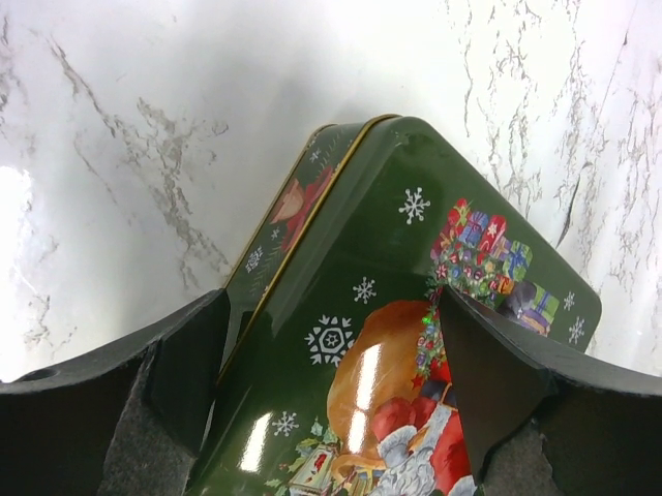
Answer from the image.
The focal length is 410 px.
Point column 188, row 400 has a depth from the camera of 0.108 metres.
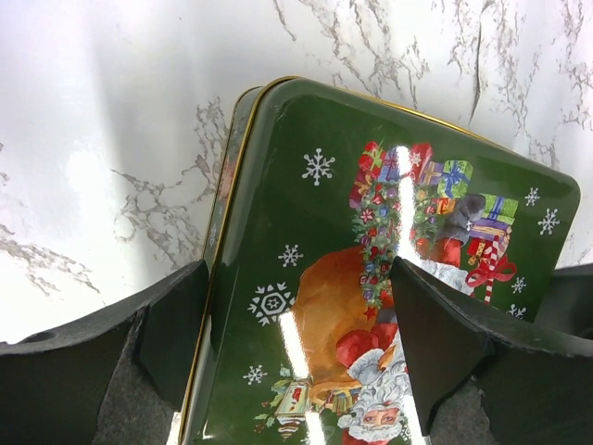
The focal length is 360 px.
Point column 408, row 105 has a depth from the camera of 0.200 metres.
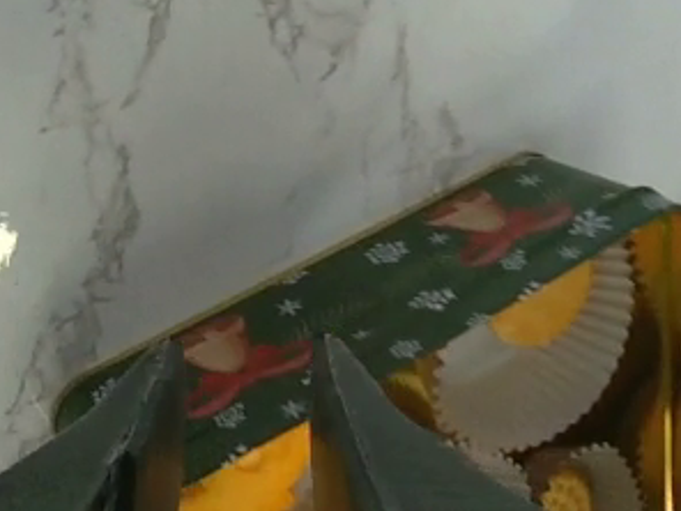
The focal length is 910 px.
Point column 514, row 270 has a depth from the camera of 0.226 metres.
